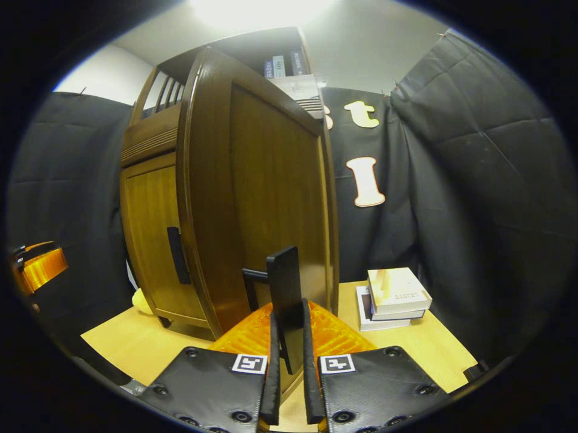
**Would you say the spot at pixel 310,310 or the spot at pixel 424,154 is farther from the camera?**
the spot at pixel 424,154

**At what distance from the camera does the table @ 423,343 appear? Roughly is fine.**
approx. 330 mm

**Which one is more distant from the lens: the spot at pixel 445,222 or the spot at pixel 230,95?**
the spot at pixel 445,222

